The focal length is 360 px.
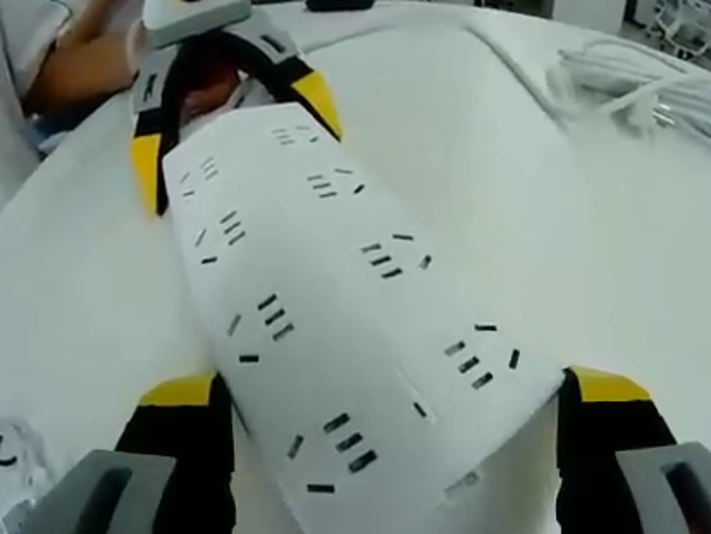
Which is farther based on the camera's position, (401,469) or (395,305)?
(395,305)

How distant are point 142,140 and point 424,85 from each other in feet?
0.69

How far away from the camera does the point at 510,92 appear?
0.796 ft

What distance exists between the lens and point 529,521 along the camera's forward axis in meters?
0.09

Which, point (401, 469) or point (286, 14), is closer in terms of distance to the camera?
point (401, 469)

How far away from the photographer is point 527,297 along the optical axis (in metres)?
0.14

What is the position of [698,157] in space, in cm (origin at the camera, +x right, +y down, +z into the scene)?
(27.3, -7.8, 18.4)

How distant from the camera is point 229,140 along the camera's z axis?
0.562ft

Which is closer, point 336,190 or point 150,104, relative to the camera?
point 336,190

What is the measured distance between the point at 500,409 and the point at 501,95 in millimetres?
239

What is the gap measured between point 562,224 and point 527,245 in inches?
1.03

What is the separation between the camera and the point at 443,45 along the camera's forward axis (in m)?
0.31

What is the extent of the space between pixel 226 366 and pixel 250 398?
15mm

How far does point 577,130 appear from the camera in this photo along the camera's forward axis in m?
0.21

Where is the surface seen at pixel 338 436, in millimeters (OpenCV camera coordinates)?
(-6, 47, 92)

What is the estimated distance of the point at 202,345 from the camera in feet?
0.47

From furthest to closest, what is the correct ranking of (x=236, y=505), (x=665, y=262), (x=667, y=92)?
(x=667, y=92) → (x=665, y=262) → (x=236, y=505)

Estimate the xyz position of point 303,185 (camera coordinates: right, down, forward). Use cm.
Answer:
(-2.2, -3.3, 14.7)

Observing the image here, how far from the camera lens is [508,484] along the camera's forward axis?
0.10m

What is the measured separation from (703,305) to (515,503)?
0.450 feet

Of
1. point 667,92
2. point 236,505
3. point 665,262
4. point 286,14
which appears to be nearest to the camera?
point 236,505

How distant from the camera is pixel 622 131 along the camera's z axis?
0.674 ft

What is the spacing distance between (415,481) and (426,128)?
20.2 centimetres
